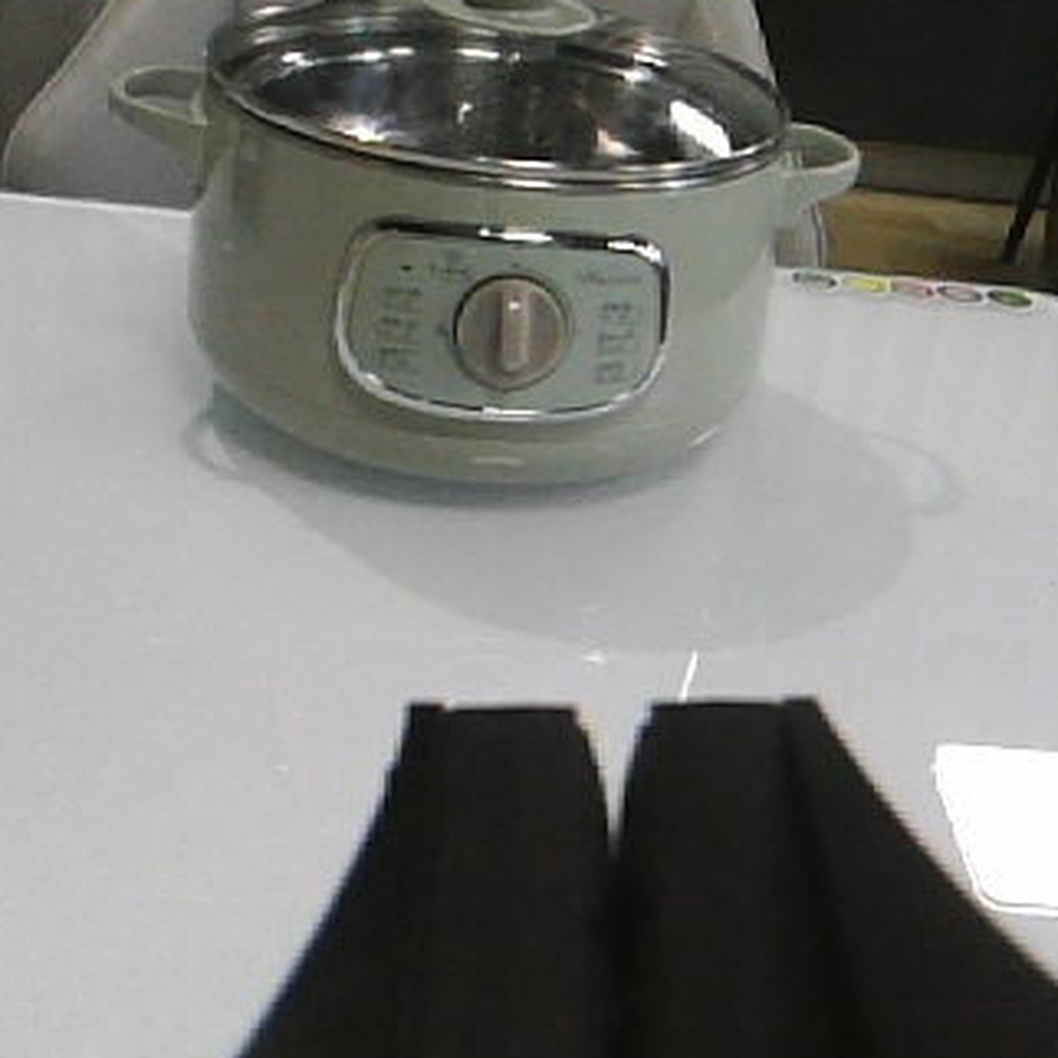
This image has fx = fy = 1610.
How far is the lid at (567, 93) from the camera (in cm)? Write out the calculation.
Physical span ~ 22.8 cm
Edges: (217, 85), (779, 99)
Apparent span = sqrt((779 - 217)**2 + (99 - 85)**2) = 562 px
Distance = focal length * physical span / apparent span = 1610 * 22.8 / 562 = 65.3 cm
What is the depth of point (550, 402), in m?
0.59
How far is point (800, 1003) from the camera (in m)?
0.09
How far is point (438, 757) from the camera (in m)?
0.11
